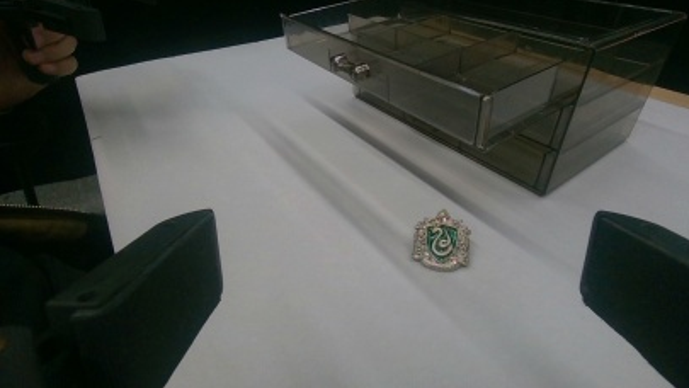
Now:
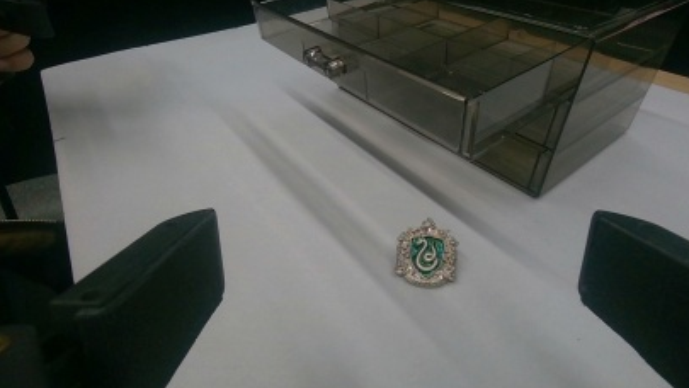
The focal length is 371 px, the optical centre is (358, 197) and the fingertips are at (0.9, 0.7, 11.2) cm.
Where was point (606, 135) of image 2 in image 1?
[607, 141]
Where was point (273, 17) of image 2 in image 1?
[301, 28]
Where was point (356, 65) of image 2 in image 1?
[379, 70]
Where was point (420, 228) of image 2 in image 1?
[436, 218]
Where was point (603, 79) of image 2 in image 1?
[603, 86]
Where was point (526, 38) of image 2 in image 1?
[531, 53]
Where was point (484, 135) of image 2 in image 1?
[496, 131]
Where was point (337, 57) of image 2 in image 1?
[362, 62]
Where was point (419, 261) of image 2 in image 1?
[435, 247]
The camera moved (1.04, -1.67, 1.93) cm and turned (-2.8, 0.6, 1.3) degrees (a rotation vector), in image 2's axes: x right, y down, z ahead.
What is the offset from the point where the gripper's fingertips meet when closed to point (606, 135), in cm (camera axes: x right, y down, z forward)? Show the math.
Same point in image 1: (607, 141)
Lens distortion: small
Without the rotation = (607, 141) rotated by (2.8, -0.6, -1.3) degrees = (602, 117)
Shift in y = 117 - 135 = -18 px
Pixels from centre = 117 - 197 = -80 px
Depth = (focal length * move down - pixels from centre * move ahead) / shift = (371 * (-1.67) - (-80) * 1.93) / (-18) = (-619.57 - (-154.4)) / (-18) = -465.17 / (-18) = 25.8 cm
Right of the camera: about 17.4 cm
Down from the camera: about -4.4 cm
From the fingertips = (right, down, depth) - fingertips = (17.4, -4.4, 25.8) - (0.9, 0.7, 11.2) = (16.5, -5.1, 14.6) cm
If I closed now, would that point be between the fingertips? no
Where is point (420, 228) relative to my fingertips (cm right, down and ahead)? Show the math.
Same point in image 1: (436, 218)
Lens distortion: small
Without the rotation = (436, 218) rotated by (2.8, -0.6, -1.3) degrees = (432, 198)
Shift in y = 198 - 228 = -30 px
Pixels from centre = 198 - 197 = 1 px
Depth = (focal length * move down - pixels from centre * move ahead) / shift = (371 * (-1.67) - 1 * 1.93) / (-30) = (-619.57 - 1.93) / (-30) = -621.5 / (-30) = 20.7 cm
Right of the camera = (x - centre x) * depth / focal length = (420 - 358) * 20.7 / 371 = 3.5 cm
Down from the camera = (y - centre y) * depth / focal length = (228 - 197) * 20.7 / 371 = 1.7 cm
From the fingertips = (right, down, depth) - fingertips = (3.5, 1.7, 20.7) - (0.9, 0.7, 11.2) = (2.6, 1.0, 9.5) cm
If I closed now, would that point be between the fingertips? no
